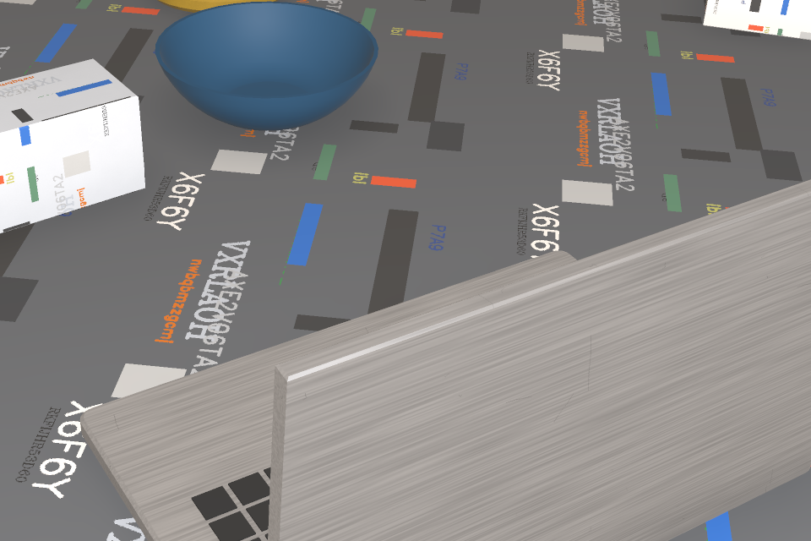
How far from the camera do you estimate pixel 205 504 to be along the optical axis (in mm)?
612

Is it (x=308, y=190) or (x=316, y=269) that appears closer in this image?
(x=316, y=269)

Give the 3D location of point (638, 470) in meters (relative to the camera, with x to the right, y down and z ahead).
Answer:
(0.100, 0.085, 0.560)

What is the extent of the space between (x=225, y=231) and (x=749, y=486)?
0.362m

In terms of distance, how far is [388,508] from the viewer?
0.471 meters

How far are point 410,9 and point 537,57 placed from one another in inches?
5.15

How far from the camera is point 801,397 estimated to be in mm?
606

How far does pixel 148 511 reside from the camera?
1.995ft

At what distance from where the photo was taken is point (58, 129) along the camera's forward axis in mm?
800

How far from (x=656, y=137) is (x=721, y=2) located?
0.703 ft

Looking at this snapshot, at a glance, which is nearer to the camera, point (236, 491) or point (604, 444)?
point (604, 444)

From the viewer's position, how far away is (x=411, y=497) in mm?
475

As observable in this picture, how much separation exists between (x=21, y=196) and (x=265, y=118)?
0.174m

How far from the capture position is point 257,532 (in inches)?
23.63

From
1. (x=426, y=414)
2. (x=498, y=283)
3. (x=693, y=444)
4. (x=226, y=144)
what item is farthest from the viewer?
(x=226, y=144)

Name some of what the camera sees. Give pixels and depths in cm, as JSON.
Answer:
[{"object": "laptop", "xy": [502, 402], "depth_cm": 47.0}]

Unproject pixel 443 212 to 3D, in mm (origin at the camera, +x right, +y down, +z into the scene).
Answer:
(25, -38, 854)

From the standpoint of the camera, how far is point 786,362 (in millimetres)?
576
